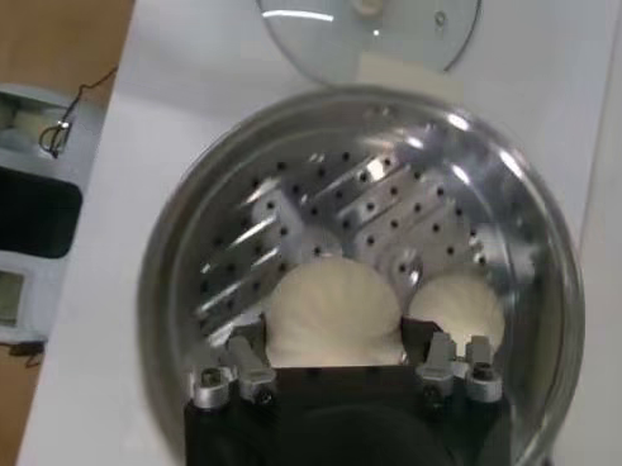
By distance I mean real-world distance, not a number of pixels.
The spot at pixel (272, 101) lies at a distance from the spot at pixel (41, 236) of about 678 millimetres.
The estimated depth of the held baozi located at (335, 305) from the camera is 229 millimetres.
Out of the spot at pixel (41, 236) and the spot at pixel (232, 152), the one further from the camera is the spot at pixel (41, 236).
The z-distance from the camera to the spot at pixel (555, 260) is 291 millimetres.
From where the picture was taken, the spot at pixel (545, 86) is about 534 millimetres away.
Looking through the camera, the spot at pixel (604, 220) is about 513 millimetres away.
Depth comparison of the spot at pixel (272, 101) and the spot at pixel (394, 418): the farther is the spot at pixel (272, 101).
